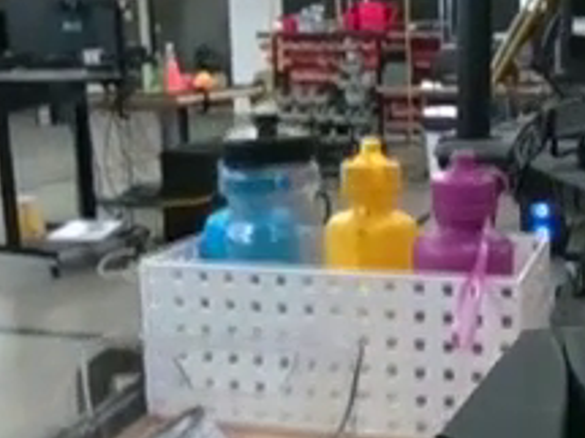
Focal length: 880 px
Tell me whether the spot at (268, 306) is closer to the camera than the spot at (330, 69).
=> yes
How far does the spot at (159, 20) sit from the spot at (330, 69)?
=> Around 1.1 metres.
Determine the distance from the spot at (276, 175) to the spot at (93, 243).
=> They're about 4.5 metres apart.
